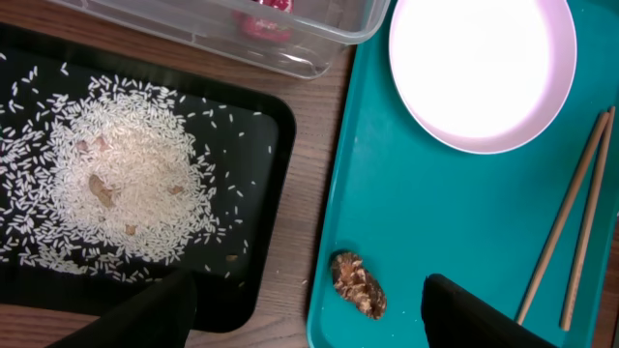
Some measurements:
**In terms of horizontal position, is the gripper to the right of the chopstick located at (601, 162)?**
No

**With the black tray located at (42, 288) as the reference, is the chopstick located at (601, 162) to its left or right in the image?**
Right

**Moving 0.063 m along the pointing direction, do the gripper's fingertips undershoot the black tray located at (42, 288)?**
Yes

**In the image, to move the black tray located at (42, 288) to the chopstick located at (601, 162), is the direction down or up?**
Up

